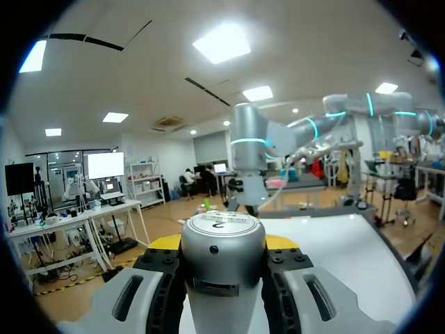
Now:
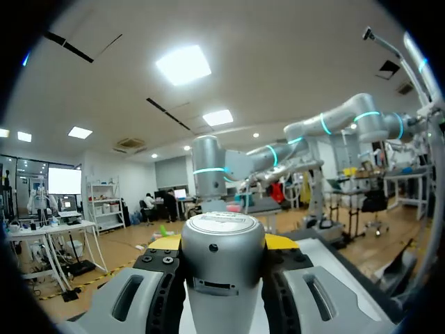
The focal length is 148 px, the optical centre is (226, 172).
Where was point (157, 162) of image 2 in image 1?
[196, 138]
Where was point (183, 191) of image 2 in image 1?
[223, 165]
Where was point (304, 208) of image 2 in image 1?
[341, 187]
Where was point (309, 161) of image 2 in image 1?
[350, 140]
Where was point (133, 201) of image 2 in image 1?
[173, 177]
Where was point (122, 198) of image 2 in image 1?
[161, 175]
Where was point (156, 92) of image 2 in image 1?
[194, 72]
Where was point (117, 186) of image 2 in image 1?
[156, 163]
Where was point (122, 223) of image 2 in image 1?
[162, 199]
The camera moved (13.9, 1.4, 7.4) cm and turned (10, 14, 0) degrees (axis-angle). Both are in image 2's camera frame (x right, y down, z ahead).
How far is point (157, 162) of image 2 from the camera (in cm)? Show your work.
In image 1: (196, 138)
Lens distortion: too large to triangulate
Depth by eye ≈ 574.1 cm
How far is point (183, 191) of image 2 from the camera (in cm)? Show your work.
In image 1: (223, 165)
Lens distortion: small
Without the rotation = (223, 165) rotated by (-10, -14, 0) degrees = (186, 191)
Parallax in x = 186 - 183 = 3 px, too small to triangulate
Depth by eye ≈ 547.0 cm
